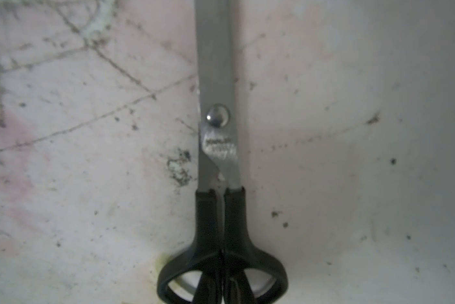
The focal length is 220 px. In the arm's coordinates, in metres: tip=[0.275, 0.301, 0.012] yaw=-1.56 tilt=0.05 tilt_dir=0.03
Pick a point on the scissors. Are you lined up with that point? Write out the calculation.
Scissors: pixel (222, 253)
Where the gripper would land: (221, 281)
Gap right in the image: about -0.001 m
Gap up in the image: about 0.018 m
Image right, in the arm's axes = (cos(yaw), sin(yaw)) = (cos(-1.56), sin(-1.56)) = (0.011, -1.000)
Image up, in the arm's axes = (-sin(yaw), cos(yaw)) = (1.000, 0.011)
Move = gap right * image right + gap up * image up = -0.001 * (0.011, -1.000) + 0.018 * (1.000, 0.011) = (0.018, 0.001) m
Target = tip + move = (0.275, 0.301) + (0.018, 0.001) = (0.293, 0.302) m
Distance to move = sqrt(0.018^2 + 0.001^2) = 0.018 m
Lined up (within 0.02 m)? 0.018 < 0.02, so yes
